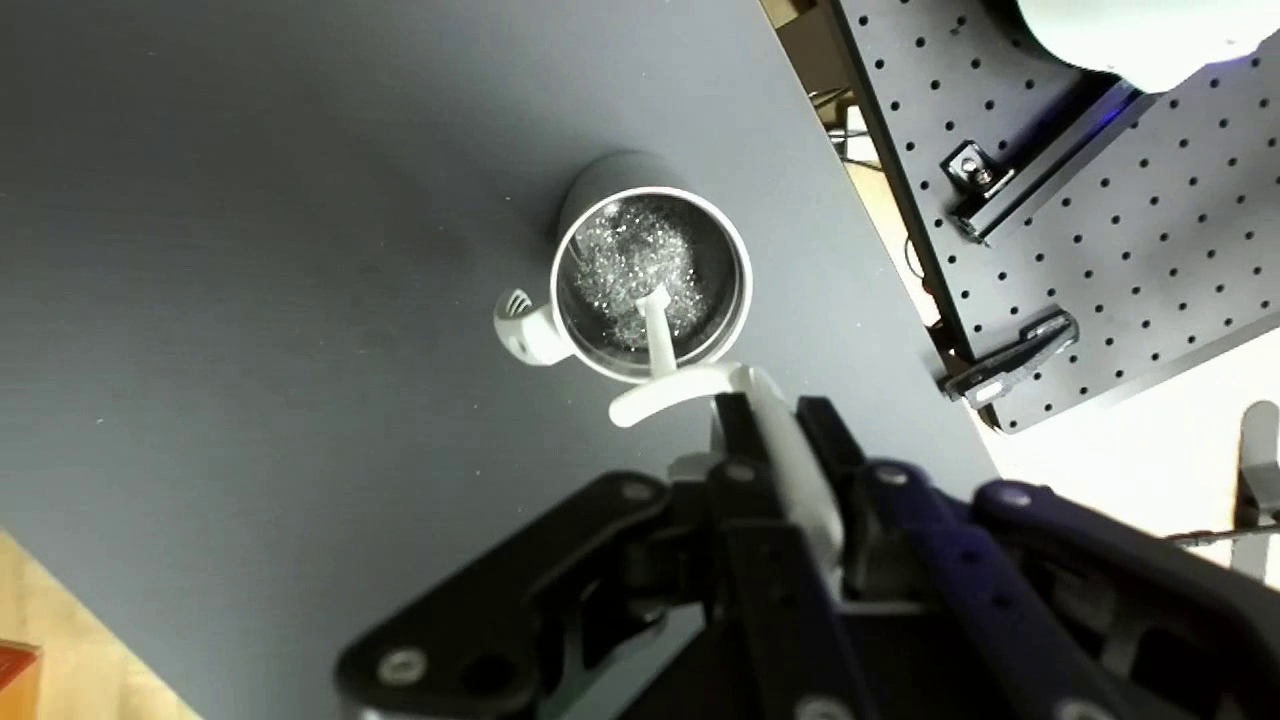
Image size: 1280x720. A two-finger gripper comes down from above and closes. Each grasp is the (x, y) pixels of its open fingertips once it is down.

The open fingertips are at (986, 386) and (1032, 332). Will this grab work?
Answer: No

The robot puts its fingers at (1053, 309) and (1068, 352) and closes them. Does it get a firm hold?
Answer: No

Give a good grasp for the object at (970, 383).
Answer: [[1002, 329], [1022, 384]]

